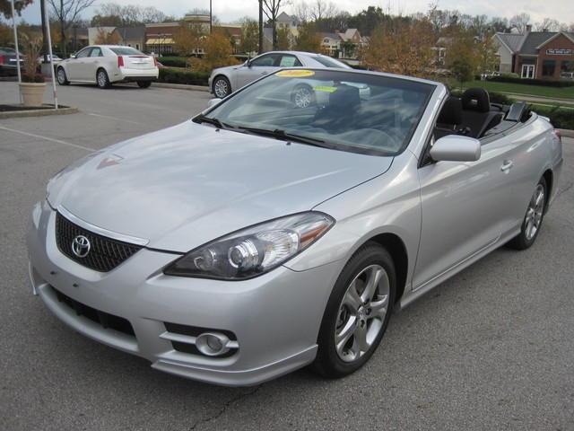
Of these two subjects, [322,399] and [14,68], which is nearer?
[322,399]

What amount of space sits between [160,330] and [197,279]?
0.28 m

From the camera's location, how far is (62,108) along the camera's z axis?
13.5 m

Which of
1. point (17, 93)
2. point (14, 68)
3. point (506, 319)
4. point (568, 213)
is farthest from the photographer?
point (14, 68)

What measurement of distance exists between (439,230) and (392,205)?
0.60 metres

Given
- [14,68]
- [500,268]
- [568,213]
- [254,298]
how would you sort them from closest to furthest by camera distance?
[254,298] → [500,268] → [568,213] → [14,68]

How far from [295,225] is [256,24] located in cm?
5795

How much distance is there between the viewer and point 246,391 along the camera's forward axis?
2961 millimetres

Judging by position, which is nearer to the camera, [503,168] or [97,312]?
[97,312]

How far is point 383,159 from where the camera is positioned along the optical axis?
135 inches

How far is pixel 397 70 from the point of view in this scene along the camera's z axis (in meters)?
18.0

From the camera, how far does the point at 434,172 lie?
357 centimetres

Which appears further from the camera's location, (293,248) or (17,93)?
(17,93)

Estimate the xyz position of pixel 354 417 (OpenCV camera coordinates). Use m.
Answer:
(0.32, 0.95, 2.79)

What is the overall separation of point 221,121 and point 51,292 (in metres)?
1.80

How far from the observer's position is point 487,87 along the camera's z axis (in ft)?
176

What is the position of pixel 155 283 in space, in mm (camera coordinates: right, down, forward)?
(-563, 290, 2547)

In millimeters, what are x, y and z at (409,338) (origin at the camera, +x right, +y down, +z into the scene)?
(744, 749, 3611)

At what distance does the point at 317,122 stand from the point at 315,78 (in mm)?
597

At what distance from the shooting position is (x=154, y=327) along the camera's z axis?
256cm

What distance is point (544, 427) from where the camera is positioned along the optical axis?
2.80m

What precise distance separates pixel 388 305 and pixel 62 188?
6.37 feet

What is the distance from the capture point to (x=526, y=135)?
4.95 meters
